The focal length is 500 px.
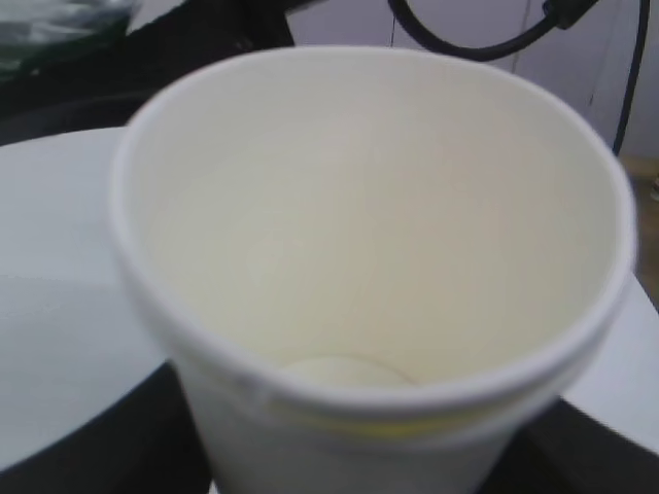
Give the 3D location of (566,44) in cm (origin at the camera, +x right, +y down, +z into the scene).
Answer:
(46.8, -36.6, 100.9)

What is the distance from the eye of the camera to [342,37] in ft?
3.567

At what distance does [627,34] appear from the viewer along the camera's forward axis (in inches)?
39.02

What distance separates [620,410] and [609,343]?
39mm

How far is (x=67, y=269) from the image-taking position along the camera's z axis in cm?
27.4

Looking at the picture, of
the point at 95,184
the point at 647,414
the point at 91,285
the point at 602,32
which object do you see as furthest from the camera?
the point at 602,32

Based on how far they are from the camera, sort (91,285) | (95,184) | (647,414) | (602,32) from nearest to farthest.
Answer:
(647,414) < (91,285) < (95,184) < (602,32)

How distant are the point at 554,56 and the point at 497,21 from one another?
0.144 meters

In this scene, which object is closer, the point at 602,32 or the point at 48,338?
the point at 48,338

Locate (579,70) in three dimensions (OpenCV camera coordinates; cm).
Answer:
(50.5, -32.3, 103.4)

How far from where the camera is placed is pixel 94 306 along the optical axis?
0.827 ft

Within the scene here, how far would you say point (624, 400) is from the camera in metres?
0.216

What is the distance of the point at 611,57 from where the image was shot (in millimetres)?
1015

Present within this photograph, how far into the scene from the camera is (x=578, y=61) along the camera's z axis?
102.5 cm

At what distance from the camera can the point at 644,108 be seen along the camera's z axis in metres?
1.116

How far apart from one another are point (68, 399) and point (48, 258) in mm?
103

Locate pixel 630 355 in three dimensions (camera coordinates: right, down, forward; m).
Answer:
(0.140, 0.058, 0.238)

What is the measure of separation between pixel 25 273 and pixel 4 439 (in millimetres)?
104

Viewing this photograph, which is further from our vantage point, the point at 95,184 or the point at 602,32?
the point at 602,32

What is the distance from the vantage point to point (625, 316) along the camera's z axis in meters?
0.259

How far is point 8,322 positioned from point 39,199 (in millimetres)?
116

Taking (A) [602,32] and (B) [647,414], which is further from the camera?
(A) [602,32]

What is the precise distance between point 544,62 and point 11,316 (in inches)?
41.38
